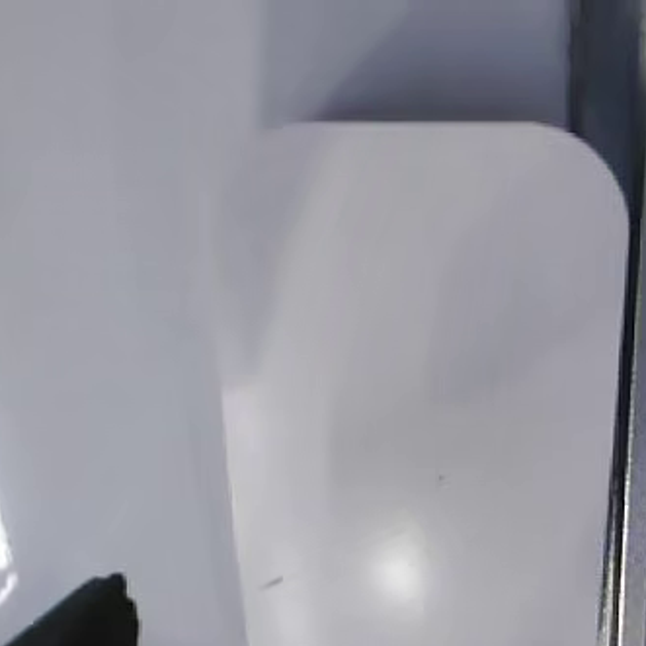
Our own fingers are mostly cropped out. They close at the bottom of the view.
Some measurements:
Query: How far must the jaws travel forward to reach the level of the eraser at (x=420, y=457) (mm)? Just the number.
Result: 42
